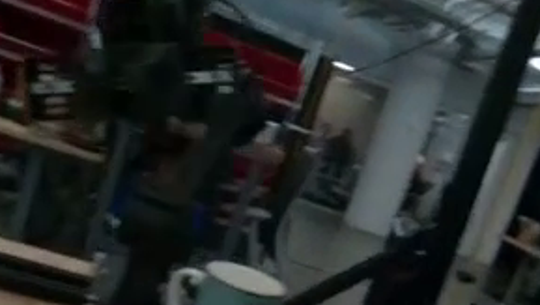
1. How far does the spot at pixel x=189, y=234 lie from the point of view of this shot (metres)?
roughly 0.749 metres
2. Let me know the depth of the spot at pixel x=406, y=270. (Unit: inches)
roughly 31.7 inches
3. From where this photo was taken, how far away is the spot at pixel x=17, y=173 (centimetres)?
roughly 315.3 centimetres
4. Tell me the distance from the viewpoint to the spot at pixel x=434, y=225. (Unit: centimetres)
roughly 78.9 centimetres
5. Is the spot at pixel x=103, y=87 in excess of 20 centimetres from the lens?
yes
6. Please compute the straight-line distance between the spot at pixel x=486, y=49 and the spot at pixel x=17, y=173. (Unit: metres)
roughly 3.509 metres
